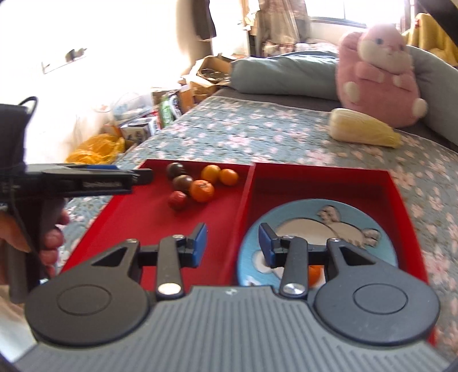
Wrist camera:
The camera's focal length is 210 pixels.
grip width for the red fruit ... 3.3 cm.
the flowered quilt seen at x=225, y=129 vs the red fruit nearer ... The red fruit.
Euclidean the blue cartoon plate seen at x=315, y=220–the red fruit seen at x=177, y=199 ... 22.1 cm.
